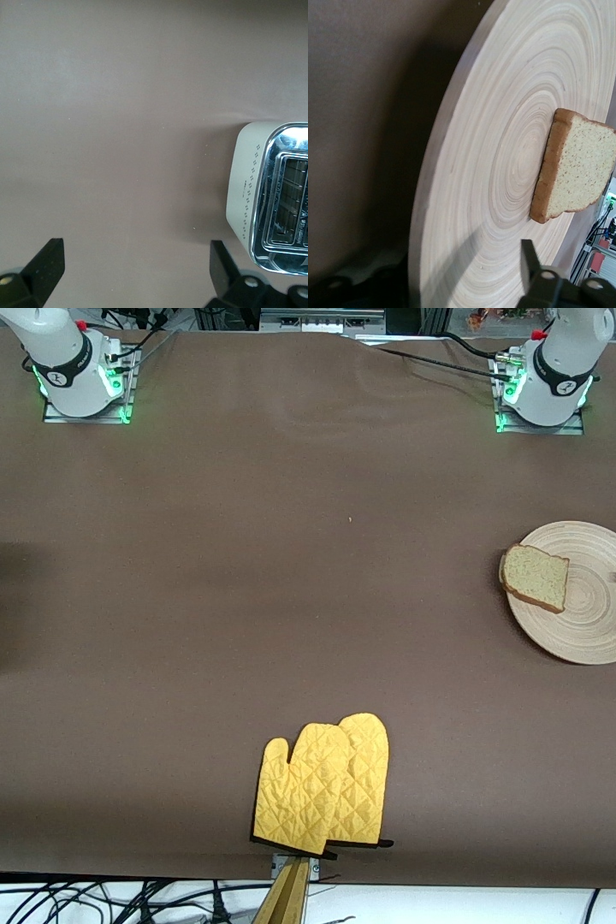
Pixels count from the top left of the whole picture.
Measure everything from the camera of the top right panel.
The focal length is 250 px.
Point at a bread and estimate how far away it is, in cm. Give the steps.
Position in the image: (577, 168)
Opposite edges: (565, 212), (589, 119)
Size in the image = sqrt((589 - 565)^2 + (212 - 119)^2) = 96 px
Physical size ≈ 10.4 cm
Depth = focal length * physical size / size in the image = 250 * 10.4 / 96 = 27.1 cm
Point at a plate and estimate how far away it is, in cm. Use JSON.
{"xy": [494, 127], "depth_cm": 14.9}
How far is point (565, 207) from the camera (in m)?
0.275
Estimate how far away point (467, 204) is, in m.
0.144
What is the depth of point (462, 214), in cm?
14.1
